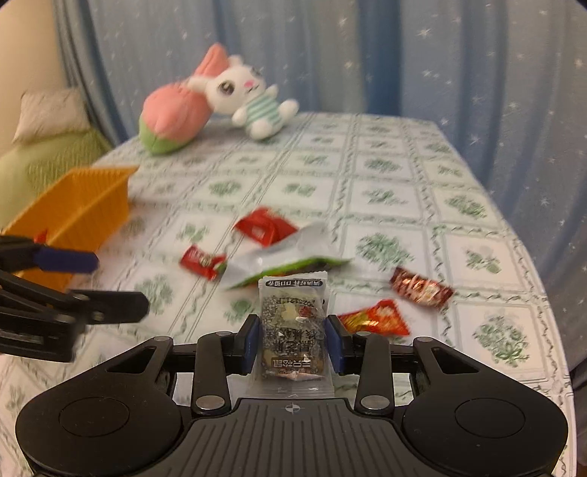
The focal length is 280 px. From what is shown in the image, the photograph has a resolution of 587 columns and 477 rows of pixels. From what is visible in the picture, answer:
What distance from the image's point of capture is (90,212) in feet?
0.855

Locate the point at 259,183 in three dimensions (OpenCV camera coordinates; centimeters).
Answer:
(-4.3, -7.1, 35.6)

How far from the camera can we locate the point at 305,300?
143 millimetres

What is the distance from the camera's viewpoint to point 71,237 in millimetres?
241

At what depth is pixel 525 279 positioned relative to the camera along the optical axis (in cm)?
19.9

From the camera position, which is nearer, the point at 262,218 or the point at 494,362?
the point at 494,362

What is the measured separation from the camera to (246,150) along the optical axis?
0.455 m

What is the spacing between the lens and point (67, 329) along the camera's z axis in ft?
0.271

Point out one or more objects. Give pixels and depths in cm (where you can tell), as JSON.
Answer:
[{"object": "clear nut packet", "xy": [293, 325]}, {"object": "small red candy", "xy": [201, 259], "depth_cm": 23.9}, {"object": "orange-red packet", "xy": [376, 317], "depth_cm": 17.8}, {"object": "dark red candy", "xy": [421, 289], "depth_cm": 19.4}, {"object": "red wrapper", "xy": [265, 225], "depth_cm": 26.5}, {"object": "tray", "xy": [79, 212]}]

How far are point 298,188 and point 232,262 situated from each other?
0.153 meters

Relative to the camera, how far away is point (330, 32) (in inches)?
19.71

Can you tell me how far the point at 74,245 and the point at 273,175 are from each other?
26.9cm

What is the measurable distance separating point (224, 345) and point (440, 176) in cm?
35.6

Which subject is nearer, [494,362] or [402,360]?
[402,360]

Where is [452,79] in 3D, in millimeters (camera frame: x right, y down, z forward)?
(359, -367, 489)

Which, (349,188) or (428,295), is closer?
(428,295)

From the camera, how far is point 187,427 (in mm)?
47

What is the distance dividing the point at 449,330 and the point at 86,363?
0.974 ft
